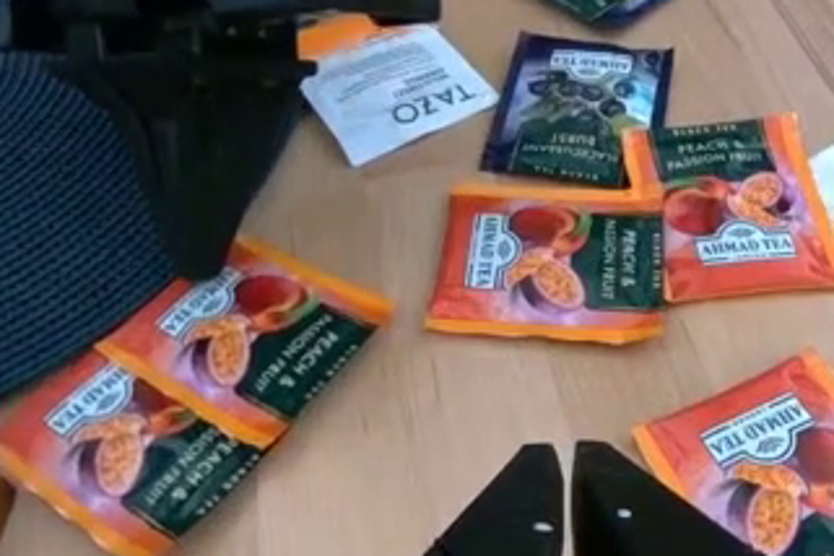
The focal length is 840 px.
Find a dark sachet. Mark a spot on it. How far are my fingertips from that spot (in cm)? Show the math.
Where the fingertips would meet: pixel (550, 484), depth ≈ 11.0 cm
Dark sachet: pixel (583, 92), depth ≈ 32.9 cm
Forward = object depth − fingertip depth = 32.9 − 11.0 = 21.9 cm
Right of the fingertips ≈ 3.3 cm
Down from the fingertips ≈ -11.5 cm
Straight-line distance = √(forward² + right² + down²) = √(21.9² + 3.3² + (-11.5)²) = 25.0 cm
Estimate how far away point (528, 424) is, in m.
0.254
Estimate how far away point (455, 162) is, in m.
0.320
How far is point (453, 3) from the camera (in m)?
0.374
